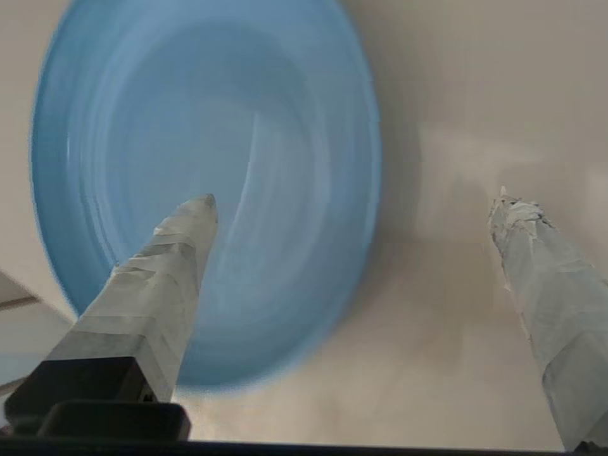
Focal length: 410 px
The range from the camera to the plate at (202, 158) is 20 cm.
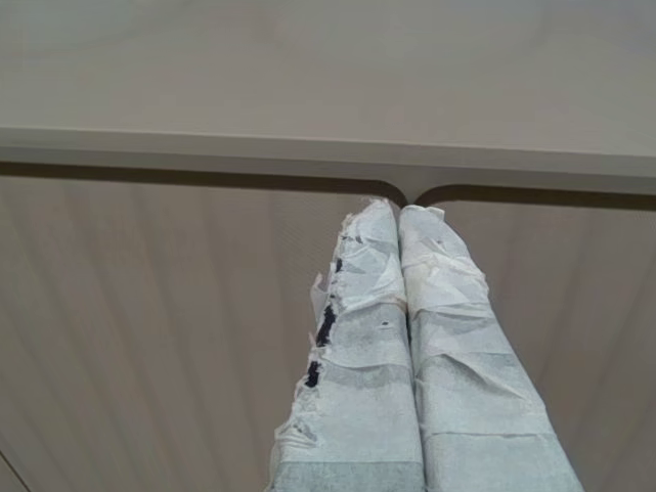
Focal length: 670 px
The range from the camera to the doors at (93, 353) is 56 cm.
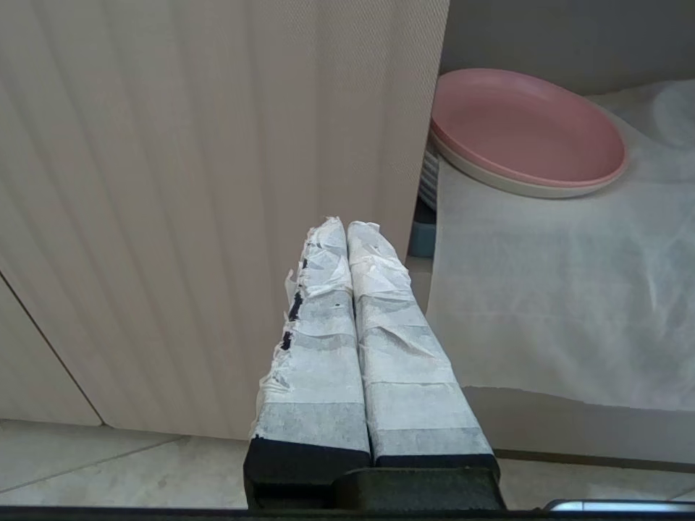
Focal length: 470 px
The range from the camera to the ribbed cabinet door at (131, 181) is 37 cm.
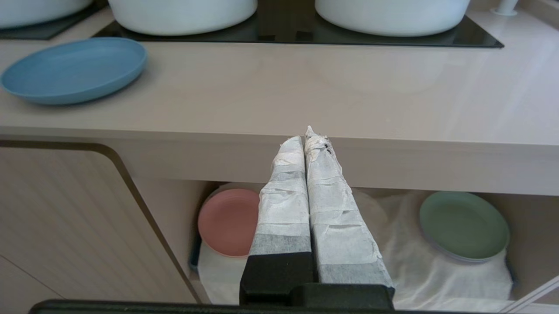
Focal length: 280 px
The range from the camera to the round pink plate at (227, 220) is 75 cm.
